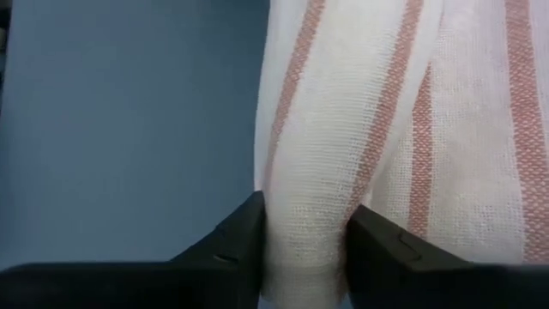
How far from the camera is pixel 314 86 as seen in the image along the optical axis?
0.291 feet

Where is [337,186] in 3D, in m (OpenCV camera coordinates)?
(0.018, 0.009, 0.083)

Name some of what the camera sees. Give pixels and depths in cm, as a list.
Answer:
- roll (480, 129): 10.6 cm
- cloth (304, 210): 8.1 cm

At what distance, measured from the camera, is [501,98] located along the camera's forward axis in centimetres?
10.7

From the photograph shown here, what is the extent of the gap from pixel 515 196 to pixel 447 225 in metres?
0.03

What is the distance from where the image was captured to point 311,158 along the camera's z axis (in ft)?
0.28

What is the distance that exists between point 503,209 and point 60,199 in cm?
21.3

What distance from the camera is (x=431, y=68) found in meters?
0.11

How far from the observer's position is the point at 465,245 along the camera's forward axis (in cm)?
9.9

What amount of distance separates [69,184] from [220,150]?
0.307 feet

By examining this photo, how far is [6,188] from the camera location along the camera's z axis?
169 millimetres

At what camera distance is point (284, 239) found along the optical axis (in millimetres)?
81

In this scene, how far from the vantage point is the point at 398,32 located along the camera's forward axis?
92mm

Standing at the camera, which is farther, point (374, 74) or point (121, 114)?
point (121, 114)

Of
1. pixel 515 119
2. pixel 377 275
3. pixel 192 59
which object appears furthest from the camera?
pixel 192 59

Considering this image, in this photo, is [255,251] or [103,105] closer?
[255,251]

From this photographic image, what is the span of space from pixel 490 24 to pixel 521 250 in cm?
8.7

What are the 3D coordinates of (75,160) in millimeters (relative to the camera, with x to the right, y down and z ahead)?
(-115, 3, 158)
